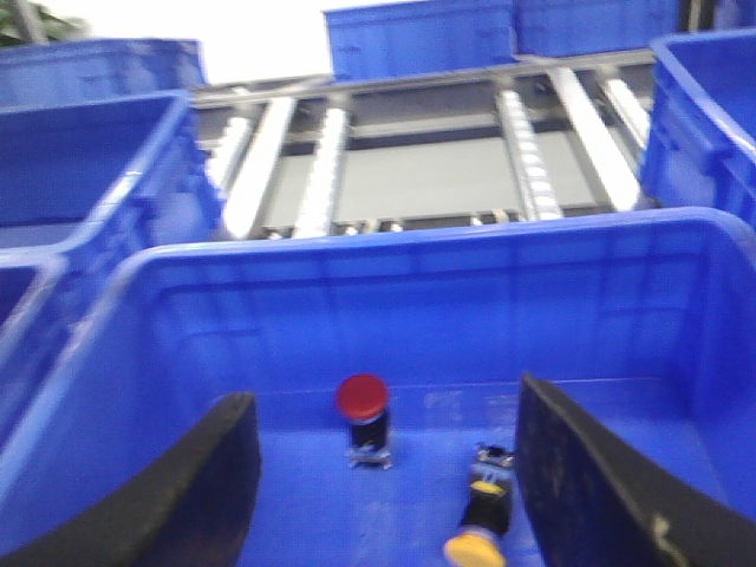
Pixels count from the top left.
Prompt: Scanning this image right to left, as in Arabic, would you reach the blue crate at (x=629, y=307) after or before the centre?
Response: before

Prompt: To look directly at the blue crate at (x=629, y=307), should a person sharing the camera's viewpoint turn left or right?
Response: right

